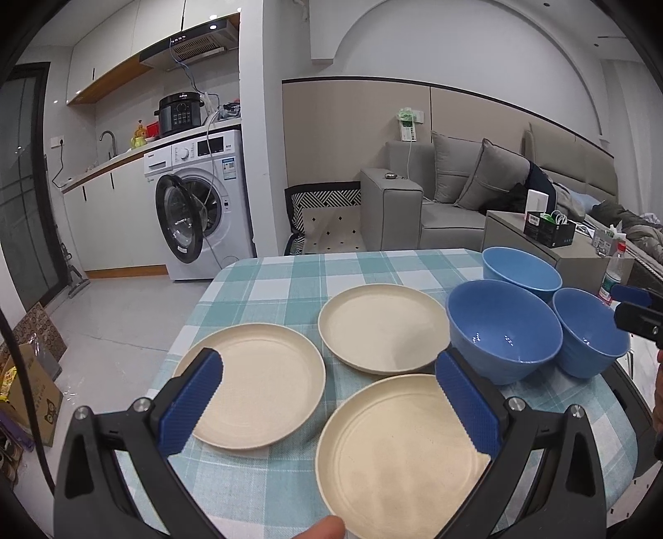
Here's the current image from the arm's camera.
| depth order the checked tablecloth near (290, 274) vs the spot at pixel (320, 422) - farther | the checked tablecloth near (290, 274) |
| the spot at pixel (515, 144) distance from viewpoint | 149.1 cm |
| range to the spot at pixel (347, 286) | 49.8 cm |
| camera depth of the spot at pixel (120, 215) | 131.2 cm |
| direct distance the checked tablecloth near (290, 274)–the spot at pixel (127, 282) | 175.4 cm |
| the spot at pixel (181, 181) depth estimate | 97.2 cm |
